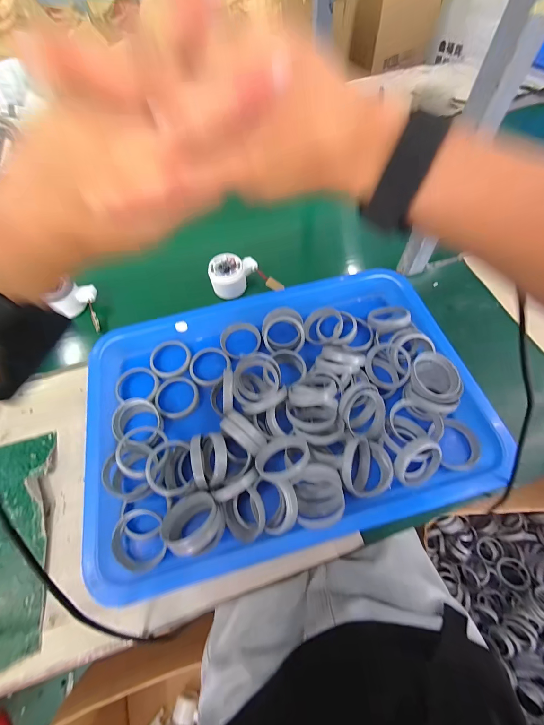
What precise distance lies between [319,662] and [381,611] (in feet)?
0.312

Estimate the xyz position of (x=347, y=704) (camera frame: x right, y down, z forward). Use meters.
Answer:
(0.083, 0.373, 0.323)

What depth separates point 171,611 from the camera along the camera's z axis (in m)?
0.305

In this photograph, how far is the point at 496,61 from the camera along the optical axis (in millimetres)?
269

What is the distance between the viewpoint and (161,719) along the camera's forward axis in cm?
74.9

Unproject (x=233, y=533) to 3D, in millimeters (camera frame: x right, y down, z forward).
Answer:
(-41, 185, 319)

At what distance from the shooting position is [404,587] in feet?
1.285

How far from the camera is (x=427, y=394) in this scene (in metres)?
0.355

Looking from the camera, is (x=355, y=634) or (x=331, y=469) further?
(x=355, y=634)

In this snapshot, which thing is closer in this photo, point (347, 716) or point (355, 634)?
point (347, 716)

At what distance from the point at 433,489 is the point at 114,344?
1.402ft

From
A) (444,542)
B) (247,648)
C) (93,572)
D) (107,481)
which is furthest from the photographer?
(444,542)

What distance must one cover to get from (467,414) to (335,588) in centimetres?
31.1

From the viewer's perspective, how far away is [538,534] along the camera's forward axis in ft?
2.299

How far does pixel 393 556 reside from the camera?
0.407 metres

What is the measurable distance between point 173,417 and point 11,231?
0.281 meters

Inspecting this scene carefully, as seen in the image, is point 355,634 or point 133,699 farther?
point 133,699

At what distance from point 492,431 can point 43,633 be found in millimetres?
517

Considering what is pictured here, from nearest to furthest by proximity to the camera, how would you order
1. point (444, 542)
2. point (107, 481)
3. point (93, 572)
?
point (93, 572) → point (107, 481) → point (444, 542)

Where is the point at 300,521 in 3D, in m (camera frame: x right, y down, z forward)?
(0.029, 0.160, 0.298)

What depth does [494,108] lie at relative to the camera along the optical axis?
0.293 m

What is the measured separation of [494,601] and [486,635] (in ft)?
0.240

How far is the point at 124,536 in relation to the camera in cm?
32.5
